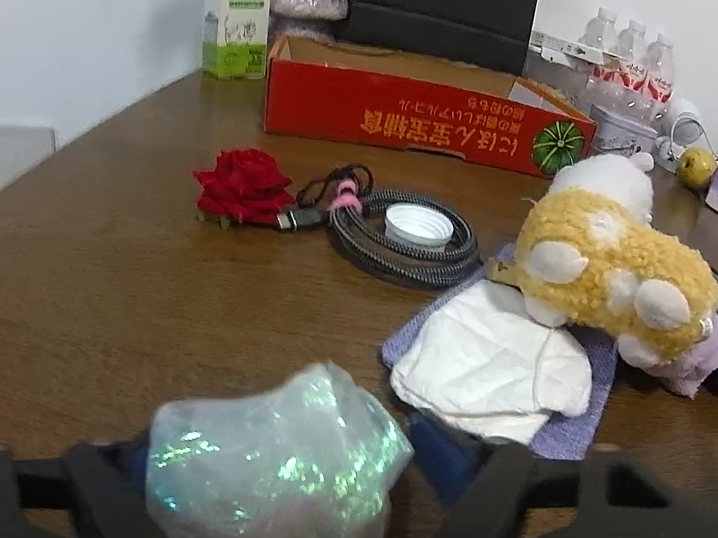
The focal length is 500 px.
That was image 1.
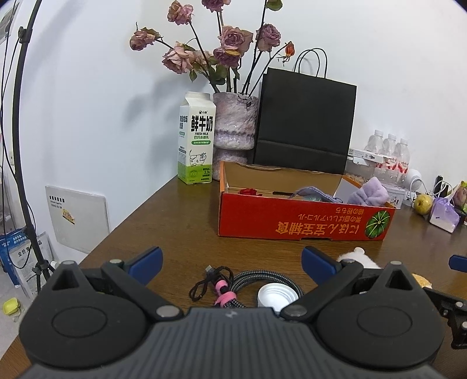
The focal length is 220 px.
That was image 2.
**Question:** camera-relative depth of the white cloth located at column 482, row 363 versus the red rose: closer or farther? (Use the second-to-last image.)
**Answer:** closer

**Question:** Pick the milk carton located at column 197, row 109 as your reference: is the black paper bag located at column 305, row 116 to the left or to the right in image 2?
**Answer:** right

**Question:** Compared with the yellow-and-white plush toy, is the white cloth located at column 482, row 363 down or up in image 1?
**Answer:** down

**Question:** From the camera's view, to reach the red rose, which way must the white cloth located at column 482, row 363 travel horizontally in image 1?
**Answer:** left

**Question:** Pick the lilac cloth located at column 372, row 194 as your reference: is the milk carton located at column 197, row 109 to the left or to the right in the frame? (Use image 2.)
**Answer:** left

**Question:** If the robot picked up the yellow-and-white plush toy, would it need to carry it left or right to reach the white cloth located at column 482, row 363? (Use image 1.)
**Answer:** left

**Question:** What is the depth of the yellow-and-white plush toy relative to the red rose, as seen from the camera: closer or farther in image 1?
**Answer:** closer

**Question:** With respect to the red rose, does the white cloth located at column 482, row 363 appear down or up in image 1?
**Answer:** down

